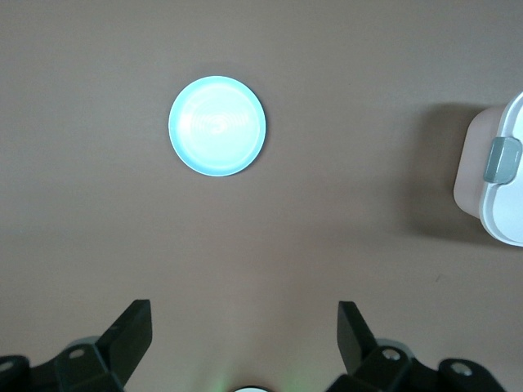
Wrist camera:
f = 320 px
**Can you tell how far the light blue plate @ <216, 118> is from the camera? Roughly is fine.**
60 centimeters.

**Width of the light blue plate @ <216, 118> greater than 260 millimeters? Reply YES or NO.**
NO.

